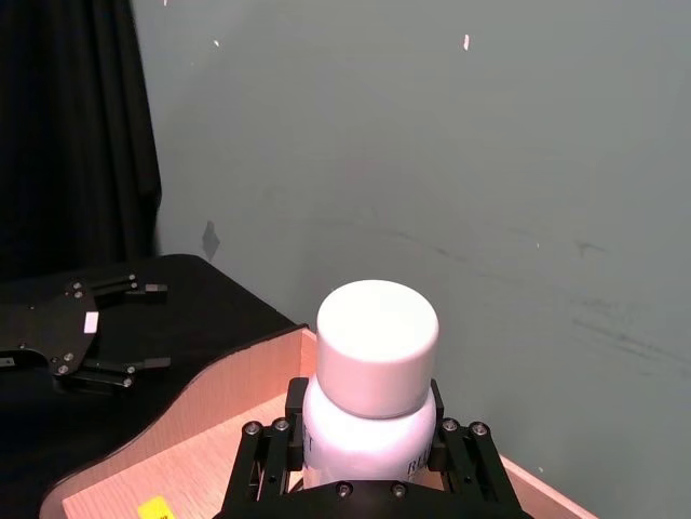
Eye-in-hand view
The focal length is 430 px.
Based on this photo, what's the distance between point column 124, row 401 and the black curtain seen at column 65, row 130? 63.9 centimetres
Say which is more distant from the camera: point column 341, row 380 or the black curtain seen at column 65, row 130. the black curtain seen at column 65, row 130
Depth check: is point column 458, row 336 in front of point column 137, row 318 from the camera's point of view? Yes or no? yes
Who's closer to the camera, point column 124, row 401 or point column 189, row 110? point column 124, row 401
Find the real distance, not the image one, between point column 543, row 441 and point column 458, row 336. 11.5 centimetres
How far back from the lens is point column 625, row 481? 32.5 centimetres
Next, the distance between point column 341, row 380 and point column 625, row 481. 33.6 centimetres
